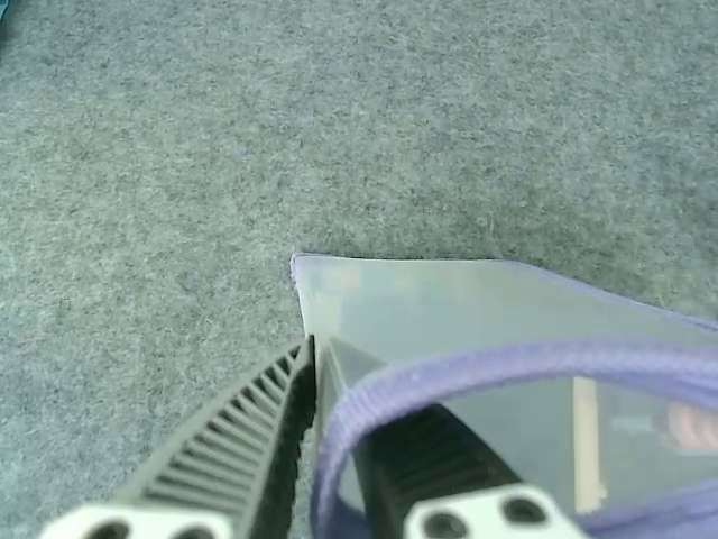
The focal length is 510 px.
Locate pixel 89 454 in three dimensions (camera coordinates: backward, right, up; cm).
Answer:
(-26.2, -13.8, -9.5)

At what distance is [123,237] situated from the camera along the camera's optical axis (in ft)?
0.973

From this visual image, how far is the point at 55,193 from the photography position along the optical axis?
303 millimetres

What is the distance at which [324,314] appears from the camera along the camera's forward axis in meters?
0.273

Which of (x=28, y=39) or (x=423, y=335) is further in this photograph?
(x=28, y=39)

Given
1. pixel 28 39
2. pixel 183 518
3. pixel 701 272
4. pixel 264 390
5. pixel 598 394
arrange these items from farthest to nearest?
1. pixel 28 39
2. pixel 701 272
3. pixel 598 394
4. pixel 264 390
5. pixel 183 518

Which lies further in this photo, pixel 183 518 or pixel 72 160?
pixel 72 160

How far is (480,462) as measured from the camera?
0.087 metres

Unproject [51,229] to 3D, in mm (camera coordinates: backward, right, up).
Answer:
(-296, -178, 23)

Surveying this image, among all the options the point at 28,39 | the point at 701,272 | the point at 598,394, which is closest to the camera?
the point at 598,394

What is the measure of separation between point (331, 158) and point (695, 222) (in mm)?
229

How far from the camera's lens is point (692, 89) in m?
0.344

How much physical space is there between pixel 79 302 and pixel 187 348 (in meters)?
0.067

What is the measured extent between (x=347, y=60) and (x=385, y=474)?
307mm

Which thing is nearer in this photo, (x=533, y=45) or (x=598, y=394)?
(x=598, y=394)

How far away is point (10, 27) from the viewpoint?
336mm

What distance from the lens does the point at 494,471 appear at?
0.084 meters

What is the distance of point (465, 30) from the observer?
351 millimetres

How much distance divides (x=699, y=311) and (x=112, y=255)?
0.344 metres

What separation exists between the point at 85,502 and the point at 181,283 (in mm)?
120

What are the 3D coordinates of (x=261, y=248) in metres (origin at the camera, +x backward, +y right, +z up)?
(-0.298, -0.056, 0.012)

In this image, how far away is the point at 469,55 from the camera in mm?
344

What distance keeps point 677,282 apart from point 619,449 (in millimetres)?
113
